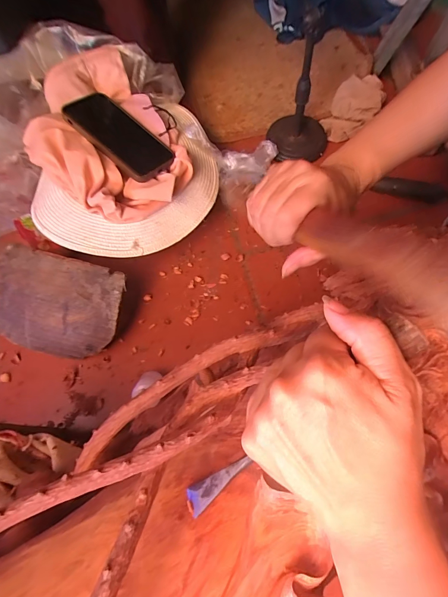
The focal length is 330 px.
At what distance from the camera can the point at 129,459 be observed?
180 mm

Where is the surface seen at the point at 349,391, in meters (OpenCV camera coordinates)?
(0.058, 0.043, 0.154)

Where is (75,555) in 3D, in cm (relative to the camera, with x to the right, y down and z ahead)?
(-8.7, 15.1, 19.5)

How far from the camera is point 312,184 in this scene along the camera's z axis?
10.02 inches

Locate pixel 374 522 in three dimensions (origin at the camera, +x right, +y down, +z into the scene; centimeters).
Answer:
(6.6, 9.8, 14.6)

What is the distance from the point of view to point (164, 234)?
0.49 metres

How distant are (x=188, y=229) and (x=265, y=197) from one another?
23.6cm

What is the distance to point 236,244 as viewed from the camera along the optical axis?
0.56 metres

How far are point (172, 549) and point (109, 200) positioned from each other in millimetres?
383

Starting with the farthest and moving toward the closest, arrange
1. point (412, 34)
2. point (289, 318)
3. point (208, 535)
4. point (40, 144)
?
point (412, 34)
point (40, 144)
point (289, 318)
point (208, 535)

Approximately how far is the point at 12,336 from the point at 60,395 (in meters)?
0.12

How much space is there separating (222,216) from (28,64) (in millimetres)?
404

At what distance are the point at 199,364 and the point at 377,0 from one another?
0.88 metres

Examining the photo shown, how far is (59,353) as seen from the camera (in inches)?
19.02

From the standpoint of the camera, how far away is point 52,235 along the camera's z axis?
1.552 ft

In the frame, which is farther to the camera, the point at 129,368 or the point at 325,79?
the point at 325,79

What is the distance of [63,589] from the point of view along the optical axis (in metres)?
0.18

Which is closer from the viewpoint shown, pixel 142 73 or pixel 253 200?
pixel 253 200

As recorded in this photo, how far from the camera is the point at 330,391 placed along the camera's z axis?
155 millimetres

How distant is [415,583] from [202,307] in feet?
1.33

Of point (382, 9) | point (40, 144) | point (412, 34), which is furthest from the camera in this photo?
point (382, 9)

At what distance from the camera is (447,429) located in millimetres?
220
